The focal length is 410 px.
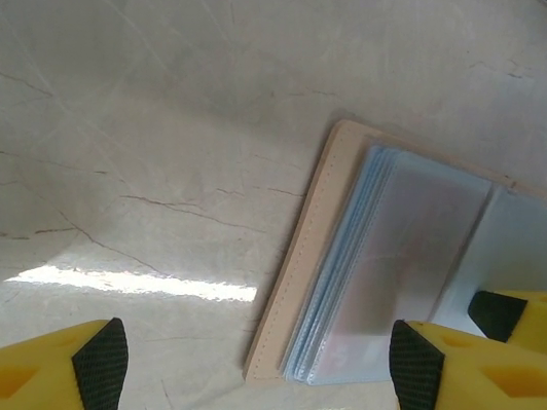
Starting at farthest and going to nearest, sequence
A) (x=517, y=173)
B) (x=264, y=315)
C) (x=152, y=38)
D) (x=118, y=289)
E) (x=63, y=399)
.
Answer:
(x=517, y=173) → (x=264, y=315) → (x=118, y=289) → (x=152, y=38) → (x=63, y=399)

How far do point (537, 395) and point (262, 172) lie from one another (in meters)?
0.087

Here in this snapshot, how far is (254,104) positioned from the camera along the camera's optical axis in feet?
0.391

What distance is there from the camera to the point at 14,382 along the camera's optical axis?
0.069 m

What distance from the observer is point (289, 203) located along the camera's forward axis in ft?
0.456

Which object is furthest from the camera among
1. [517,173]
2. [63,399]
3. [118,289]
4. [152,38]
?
[517,173]

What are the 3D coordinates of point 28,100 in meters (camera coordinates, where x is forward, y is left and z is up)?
(0.093, 0.059, 0.025)

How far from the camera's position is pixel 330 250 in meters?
0.146

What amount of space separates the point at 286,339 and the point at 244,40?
10.8cm

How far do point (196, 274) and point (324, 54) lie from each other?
0.081 metres

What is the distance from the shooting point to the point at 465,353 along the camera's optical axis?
74 mm

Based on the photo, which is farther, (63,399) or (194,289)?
(194,289)

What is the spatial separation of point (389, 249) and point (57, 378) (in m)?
0.120

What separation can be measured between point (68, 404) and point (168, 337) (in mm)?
71

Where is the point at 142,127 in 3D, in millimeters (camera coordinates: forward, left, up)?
(107, 36, 21)

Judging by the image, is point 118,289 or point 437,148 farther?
point 437,148

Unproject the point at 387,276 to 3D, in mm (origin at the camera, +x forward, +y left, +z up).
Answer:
(160, -44, -28)

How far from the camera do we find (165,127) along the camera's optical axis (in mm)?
110

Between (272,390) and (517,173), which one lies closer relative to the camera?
(272,390)

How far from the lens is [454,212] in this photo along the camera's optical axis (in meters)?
0.164

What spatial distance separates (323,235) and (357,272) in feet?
0.065

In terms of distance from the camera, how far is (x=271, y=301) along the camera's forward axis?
0.487ft

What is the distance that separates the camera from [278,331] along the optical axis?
0.153 meters
